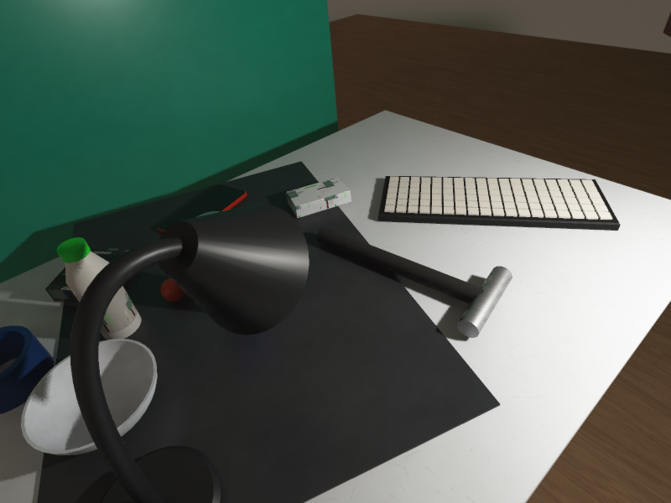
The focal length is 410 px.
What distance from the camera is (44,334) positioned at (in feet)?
1.83

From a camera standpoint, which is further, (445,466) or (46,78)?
(46,78)

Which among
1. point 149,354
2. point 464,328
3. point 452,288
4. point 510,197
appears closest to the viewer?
point 149,354

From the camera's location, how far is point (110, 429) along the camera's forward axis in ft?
0.94

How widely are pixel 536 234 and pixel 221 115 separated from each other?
2.448 ft

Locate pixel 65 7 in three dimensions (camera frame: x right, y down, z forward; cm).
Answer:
(-46.8, -42.2, 71.7)

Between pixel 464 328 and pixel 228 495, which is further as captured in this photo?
pixel 464 328

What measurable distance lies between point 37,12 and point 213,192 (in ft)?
1.33

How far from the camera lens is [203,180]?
103.8cm

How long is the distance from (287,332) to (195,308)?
0.463ft

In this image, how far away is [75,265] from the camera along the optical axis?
18.38 inches

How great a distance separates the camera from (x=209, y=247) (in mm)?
298

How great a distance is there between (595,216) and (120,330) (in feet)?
2.27

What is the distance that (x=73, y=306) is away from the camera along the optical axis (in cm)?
59.3

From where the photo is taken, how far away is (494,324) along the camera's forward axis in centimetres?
50.7

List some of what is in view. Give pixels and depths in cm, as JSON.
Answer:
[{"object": "box", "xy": [318, 197], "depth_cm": 71.4}, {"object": "ball", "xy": [171, 291], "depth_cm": 56.1}, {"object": "bowl", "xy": [60, 409], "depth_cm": 44.8}, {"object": "bottle", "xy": [80, 277], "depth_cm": 47.1}]

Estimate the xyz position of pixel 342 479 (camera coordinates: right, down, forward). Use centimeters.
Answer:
(0.7, 21.0, 38.3)

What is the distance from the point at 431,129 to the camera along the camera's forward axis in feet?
3.10
